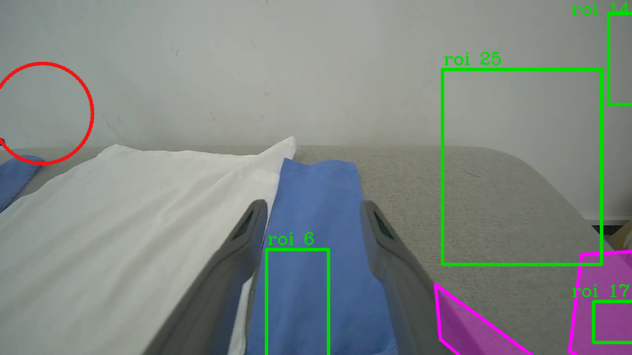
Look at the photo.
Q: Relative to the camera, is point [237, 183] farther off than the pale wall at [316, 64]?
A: No.
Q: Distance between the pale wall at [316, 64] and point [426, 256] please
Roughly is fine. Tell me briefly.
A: It's about 14 inches.
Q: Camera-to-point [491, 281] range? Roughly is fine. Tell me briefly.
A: I'd say 8 inches.
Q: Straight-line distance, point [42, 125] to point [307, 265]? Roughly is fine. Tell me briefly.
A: Approximately 32 inches.
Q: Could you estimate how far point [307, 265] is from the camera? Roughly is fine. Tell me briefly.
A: It's 9 inches away.
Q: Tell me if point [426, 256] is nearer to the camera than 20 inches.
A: Yes.
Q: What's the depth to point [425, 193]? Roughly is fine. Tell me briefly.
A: 12 inches.
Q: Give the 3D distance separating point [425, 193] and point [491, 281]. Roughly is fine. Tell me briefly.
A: They're about 5 inches apart.
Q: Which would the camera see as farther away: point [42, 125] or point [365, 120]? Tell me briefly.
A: Point [42, 125], it's more distant.
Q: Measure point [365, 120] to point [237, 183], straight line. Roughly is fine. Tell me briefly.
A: Somewhere around 12 inches.
